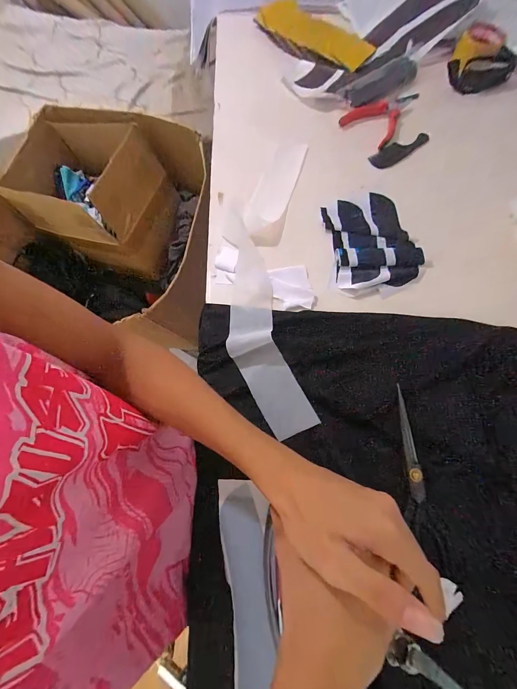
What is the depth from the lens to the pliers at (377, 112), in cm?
62.4
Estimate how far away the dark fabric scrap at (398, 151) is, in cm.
60.6
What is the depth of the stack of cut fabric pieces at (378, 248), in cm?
50.7
